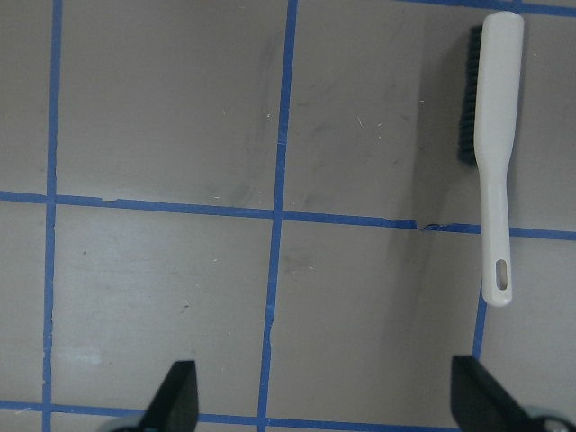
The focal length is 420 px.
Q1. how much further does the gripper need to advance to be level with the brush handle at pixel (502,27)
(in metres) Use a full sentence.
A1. In the gripper's forward direction, the gap from the tips to the brush handle at pixel (502,27) measures 0.254 m.

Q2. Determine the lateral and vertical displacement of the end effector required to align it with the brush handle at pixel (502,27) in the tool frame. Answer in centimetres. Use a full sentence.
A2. The sideways and vertical offset from the gripper's axis to the brush handle at pixel (502,27) is 18.5 cm right and 21.1 cm up.

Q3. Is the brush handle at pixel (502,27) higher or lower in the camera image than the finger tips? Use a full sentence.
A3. The brush handle at pixel (502,27) is higher in the camera image.

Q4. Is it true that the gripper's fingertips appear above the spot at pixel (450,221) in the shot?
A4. No.

